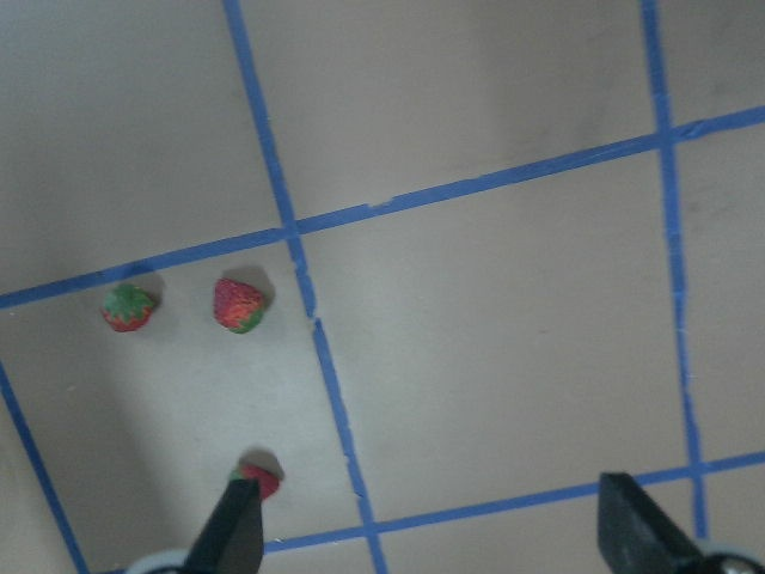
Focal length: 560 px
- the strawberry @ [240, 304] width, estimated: 3.1 cm.
